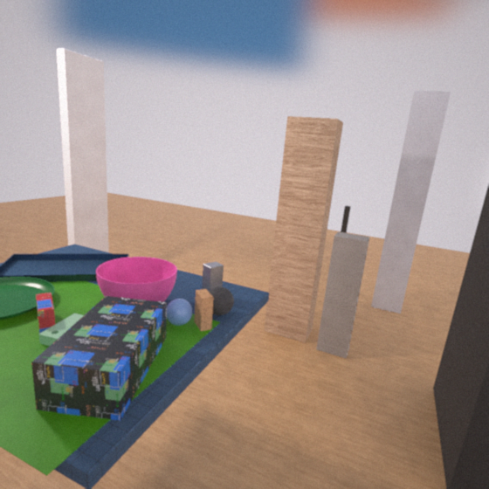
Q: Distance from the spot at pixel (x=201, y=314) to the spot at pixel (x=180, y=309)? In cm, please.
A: 5
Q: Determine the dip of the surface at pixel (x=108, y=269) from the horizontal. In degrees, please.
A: 82
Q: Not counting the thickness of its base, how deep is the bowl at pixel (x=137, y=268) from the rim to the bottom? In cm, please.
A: 9
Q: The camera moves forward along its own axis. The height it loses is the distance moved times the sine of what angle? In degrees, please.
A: 16
